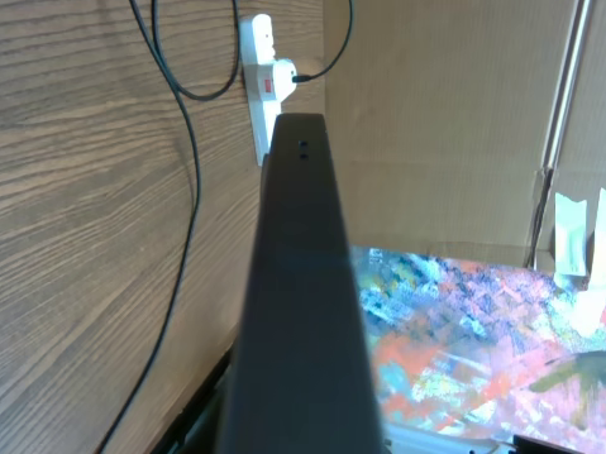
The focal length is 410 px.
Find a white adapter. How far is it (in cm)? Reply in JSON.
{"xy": [270, 73], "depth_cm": 52.8}
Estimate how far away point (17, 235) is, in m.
0.287
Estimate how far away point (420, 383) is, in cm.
110.7
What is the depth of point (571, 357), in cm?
91.8
